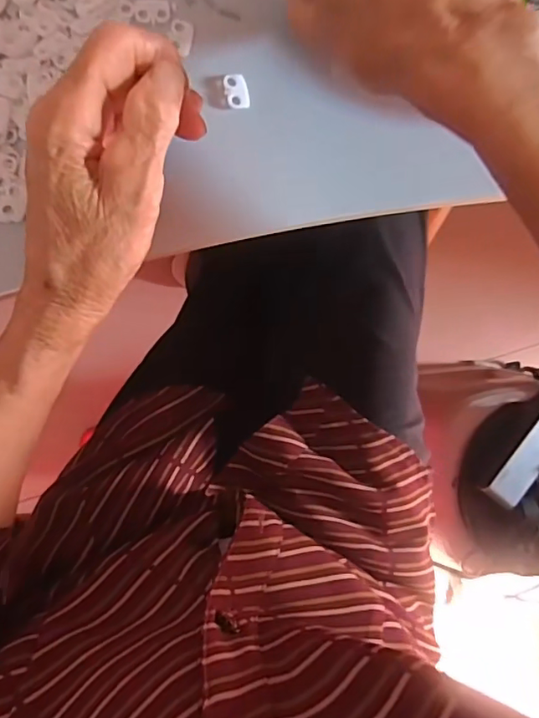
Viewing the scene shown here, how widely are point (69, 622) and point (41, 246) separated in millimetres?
196

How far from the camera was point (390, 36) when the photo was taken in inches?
8.29

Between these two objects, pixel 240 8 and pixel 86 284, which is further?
pixel 240 8

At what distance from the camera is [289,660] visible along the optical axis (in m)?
0.252

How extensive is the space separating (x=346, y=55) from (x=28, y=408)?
209mm

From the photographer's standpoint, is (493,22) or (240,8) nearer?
(493,22)

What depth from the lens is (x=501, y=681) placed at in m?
0.894

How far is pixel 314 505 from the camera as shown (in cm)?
38.7

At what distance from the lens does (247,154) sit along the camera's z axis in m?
0.294

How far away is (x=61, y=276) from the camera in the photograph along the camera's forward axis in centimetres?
21.7

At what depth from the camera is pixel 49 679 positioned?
23.7 centimetres

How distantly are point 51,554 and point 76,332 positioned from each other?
0.634ft

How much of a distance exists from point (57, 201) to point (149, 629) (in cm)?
21.4

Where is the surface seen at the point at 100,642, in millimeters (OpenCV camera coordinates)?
(-86, 143, 264)

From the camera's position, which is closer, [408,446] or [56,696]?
[56,696]

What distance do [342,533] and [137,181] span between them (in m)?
0.278

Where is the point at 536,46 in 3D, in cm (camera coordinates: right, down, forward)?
(9.9, -11.7, 20.9)

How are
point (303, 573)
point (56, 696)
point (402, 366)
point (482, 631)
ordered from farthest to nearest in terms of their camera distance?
point (482, 631) > point (402, 366) > point (303, 573) > point (56, 696)

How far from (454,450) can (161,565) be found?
535mm

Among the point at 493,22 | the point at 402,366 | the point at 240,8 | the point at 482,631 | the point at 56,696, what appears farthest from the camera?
the point at 482,631

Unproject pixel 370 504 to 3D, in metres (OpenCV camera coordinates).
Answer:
(0.070, 0.102, 0.382)

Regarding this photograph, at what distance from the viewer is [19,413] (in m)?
0.242

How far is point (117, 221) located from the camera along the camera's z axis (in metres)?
0.212
